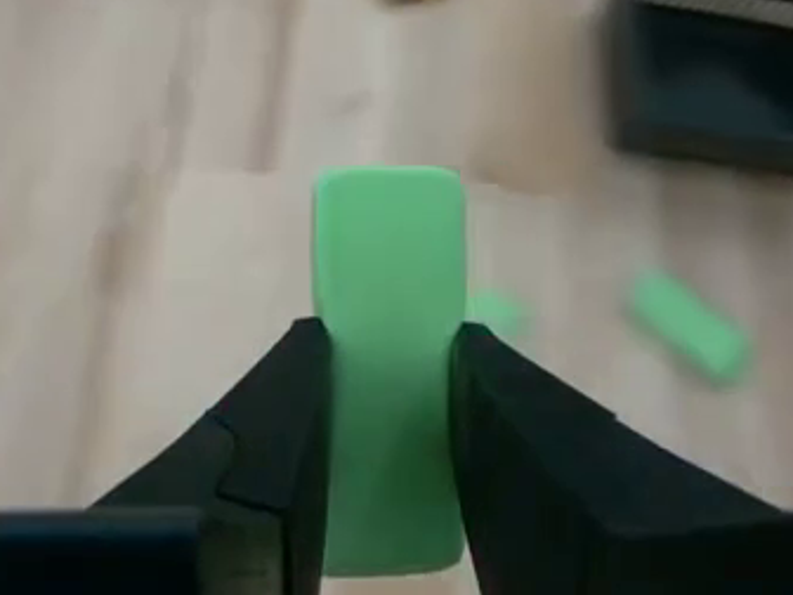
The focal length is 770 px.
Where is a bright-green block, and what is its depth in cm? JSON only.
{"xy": [390, 211], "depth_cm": 10.7}
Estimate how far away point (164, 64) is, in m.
0.348
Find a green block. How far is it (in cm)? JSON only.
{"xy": [704, 338], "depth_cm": 32.7}
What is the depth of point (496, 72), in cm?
37.4
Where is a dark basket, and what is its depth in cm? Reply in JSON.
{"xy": [768, 38], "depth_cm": 40.5}
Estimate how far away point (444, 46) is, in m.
0.375
